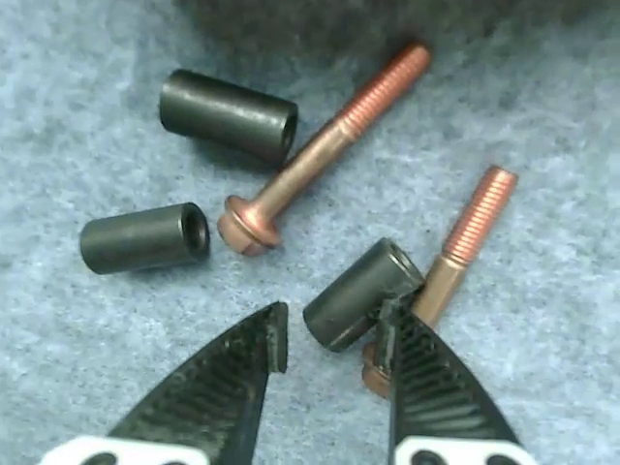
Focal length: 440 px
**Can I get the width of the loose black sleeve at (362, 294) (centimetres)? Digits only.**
1.6

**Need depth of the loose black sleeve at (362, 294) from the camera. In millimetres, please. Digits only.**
123

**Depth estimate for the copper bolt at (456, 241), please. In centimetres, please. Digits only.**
12.3

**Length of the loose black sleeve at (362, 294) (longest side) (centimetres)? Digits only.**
3.6

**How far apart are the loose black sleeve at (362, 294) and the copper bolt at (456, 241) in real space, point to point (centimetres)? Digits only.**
3.0

